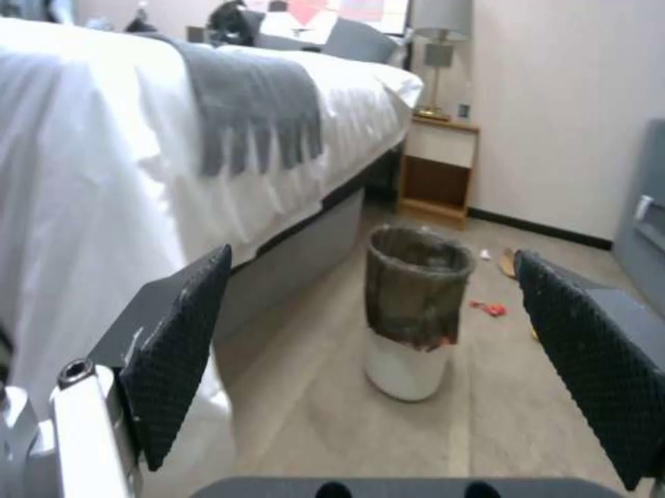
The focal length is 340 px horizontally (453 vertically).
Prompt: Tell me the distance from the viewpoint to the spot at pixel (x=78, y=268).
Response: 0.401 metres

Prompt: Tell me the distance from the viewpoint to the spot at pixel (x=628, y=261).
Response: 1.657 metres

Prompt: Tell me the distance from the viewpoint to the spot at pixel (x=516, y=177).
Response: 1.981 metres

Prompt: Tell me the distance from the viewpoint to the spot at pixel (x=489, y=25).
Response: 1.854 metres

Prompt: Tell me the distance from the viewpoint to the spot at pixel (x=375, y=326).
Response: 0.745 metres

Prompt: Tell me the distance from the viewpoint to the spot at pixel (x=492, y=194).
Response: 2.050 metres

